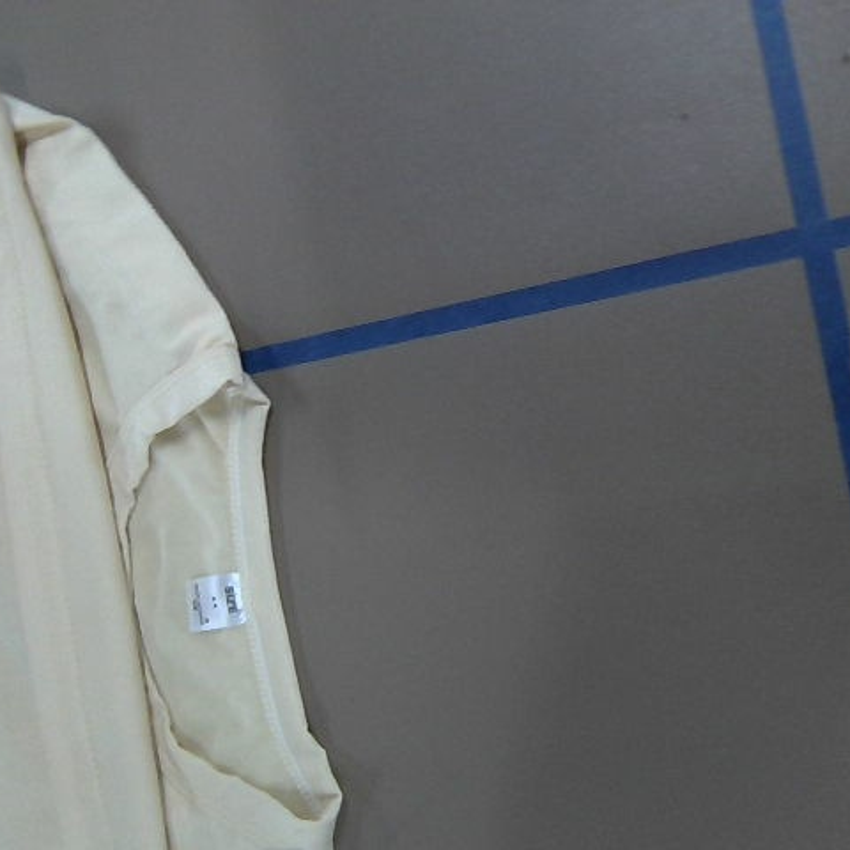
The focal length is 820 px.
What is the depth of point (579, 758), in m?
0.285
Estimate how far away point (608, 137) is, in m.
0.291
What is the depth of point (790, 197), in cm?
27.6
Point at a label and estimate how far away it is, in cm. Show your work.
Position in the image: (216, 601)
Opposite edges: (212, 576), (219, 629)
Span in the image = √((219 − 212)² + (629 − 576)²) = 53 px
True span ≈ 2.0 cm
Depth = focal length × true span ÷ span in the image = 820 × 2.0 ÷ 53 = 30.9 cm
